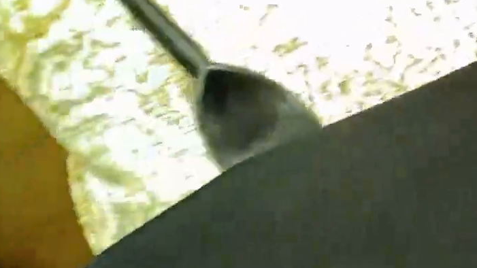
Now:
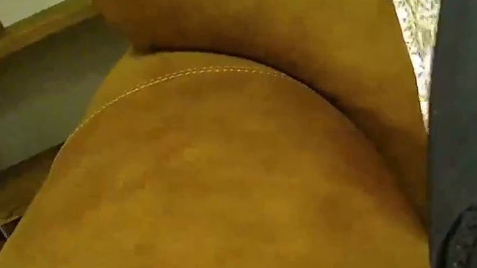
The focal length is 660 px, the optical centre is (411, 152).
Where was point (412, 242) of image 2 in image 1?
out of view
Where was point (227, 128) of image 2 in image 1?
out of view
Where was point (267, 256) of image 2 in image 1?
out of view
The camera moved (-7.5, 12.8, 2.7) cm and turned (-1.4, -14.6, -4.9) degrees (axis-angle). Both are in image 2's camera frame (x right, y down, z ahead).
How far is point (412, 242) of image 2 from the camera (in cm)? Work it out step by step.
In image 1: out of view, so can't triangulate
Depth by eye ~ 33.3 cm
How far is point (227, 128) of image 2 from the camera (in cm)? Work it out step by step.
In image 1: out of view, so can't triangulate
Depth by eye ~ 36.5 cm
